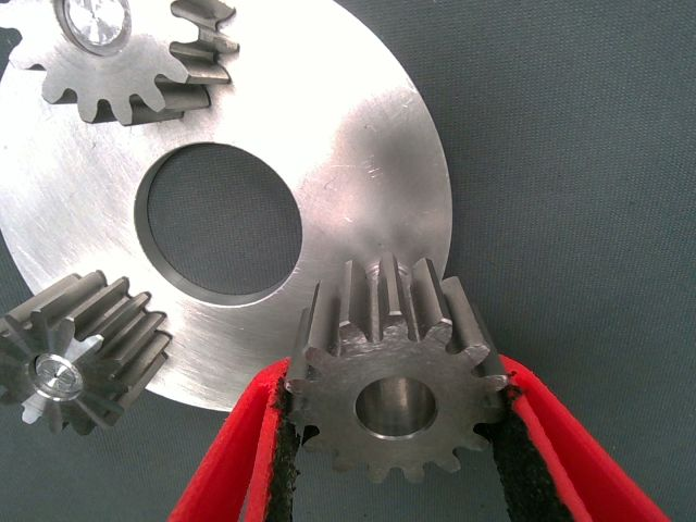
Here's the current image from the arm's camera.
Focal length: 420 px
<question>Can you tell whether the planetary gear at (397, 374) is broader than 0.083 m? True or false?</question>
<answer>false</answer>
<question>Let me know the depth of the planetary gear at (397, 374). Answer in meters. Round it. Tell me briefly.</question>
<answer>The distance between the lens and the planetary gear at (397, 374) is 0.08 m.</answer>
